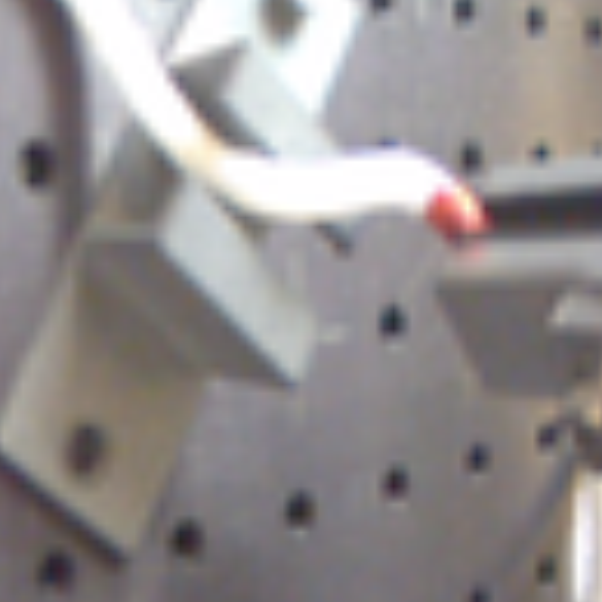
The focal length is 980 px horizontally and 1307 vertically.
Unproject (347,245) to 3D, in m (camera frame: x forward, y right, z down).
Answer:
(0.150, 0.007, -0.006)

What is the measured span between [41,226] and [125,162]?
15 millimetres

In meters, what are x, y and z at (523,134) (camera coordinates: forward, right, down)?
(0.218, 0.051, -0.028)

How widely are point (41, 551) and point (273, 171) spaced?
58 millimetres

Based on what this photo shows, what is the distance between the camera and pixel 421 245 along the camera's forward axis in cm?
19.8

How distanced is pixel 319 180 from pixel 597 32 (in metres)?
0.134

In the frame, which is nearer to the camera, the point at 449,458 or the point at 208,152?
the point at 208,152

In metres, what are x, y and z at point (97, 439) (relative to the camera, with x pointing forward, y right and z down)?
(0.155, -0.033, 0.017)

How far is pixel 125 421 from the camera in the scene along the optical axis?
0.504 feet

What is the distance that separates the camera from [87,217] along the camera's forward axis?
0.492 feet

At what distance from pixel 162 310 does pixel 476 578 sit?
9.8cm

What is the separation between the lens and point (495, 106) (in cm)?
21.2

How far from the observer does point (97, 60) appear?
153mm

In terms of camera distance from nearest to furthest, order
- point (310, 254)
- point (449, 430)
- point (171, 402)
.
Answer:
point (171, 402) → point (310, 254) → point (449, 430)

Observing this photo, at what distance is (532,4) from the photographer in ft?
0.729

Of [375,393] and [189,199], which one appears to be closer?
[189,199]

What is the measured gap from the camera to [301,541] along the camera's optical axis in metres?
0.180

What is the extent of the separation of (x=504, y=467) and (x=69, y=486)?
107 mm

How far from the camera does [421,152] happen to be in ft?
0.648

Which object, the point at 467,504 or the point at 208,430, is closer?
the point at 208,430

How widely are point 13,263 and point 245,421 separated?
0.158 feet

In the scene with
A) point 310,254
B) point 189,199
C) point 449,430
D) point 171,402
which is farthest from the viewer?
point 449,430

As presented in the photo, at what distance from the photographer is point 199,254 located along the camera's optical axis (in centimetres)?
13.2
